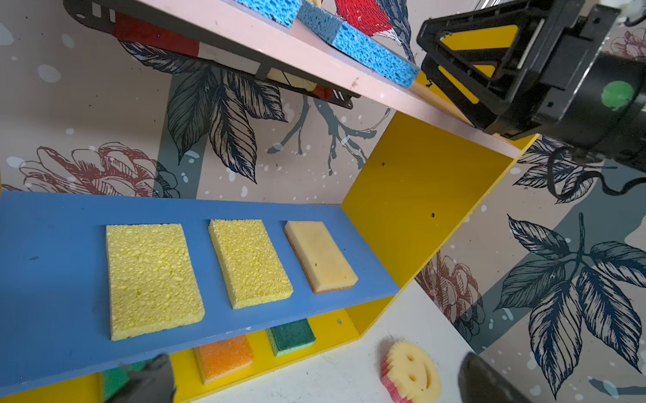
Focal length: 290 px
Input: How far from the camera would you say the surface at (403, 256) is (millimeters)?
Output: 489 millimeters.
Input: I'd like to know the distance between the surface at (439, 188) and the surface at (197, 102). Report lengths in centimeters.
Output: 44.2 centimeters.
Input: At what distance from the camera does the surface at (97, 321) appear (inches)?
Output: 9.7 inches.
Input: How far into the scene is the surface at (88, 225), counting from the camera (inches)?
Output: 12.2 inches.
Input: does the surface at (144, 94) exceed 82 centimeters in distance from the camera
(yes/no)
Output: No.
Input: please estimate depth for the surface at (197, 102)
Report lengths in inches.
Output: 20.6 inches.
